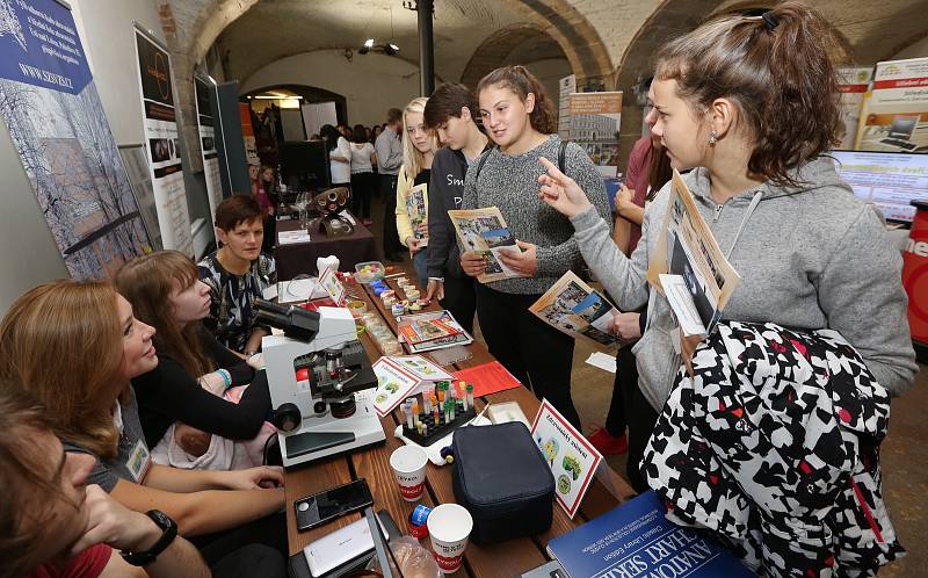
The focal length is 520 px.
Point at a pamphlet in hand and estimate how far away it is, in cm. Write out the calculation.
Pixel: (690, 265)
Edges: (674, 170), (705, 334)
Apparent span = sqrt((705 - 674)^2 + (334 - 170)^2) = 167 px
Actual span ≈ 22.5 cm
Depth = focal length * actual span / apparent span = 520 * 22.5 / 167 = 70.1 cm
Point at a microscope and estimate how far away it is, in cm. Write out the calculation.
Pixel: (318, 382)
Edges: (297, 306), (335, 453)
Apparent span = sqrt((335 - 297)^2 + (453 - 306)^2) = 152 px
Actual span ≈ 27.3 cm
Depth = focal length * actual span / apparent span = 520 * 27.3 / 152 = 93.4 cm
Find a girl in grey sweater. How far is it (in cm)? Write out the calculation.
Pixel: (530, 230)
Edges: (516, 66), (541, 397)
Apparent span = sqrt((541 - 516)^2 + (397 - 66)^2) = 332 px
Actual span ≈ 85.6 cm
Depth = focal length * actual span / apparent span = 520 * 85.6 / 332 = 134.1 cm
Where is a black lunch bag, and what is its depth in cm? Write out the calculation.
Pixel: (502, 482)
Edges: (480, 426), (522, 535)
Apparent span = sqrt((522 - 480)^2 + (535 - 426)^2) = 117 px
Actual span ≈ 17.1 cm
Depth = focal length * actual span / apparent span = 520 * 17.1 / 117 = 76.0 cm
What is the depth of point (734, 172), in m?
0.75
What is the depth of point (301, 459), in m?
0.92
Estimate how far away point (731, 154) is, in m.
0.74
